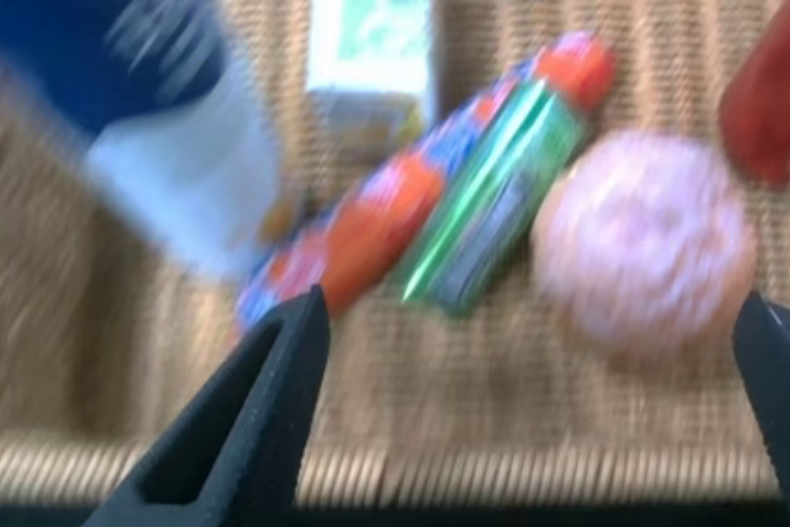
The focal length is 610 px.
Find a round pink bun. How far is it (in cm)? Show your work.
Pixel: (644, 264)
Endpoints: (531, 242), (755, 242)
Apparent size = 755 - 531 = 224 px
Physical size: about 6.9 cm
Distance from the camera = focal length * physical size / apparent size = 610 * 6.9 / 224 = 18.8 cm
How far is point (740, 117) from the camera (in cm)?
22.9
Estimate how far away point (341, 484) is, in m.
0.154
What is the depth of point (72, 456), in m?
0.153
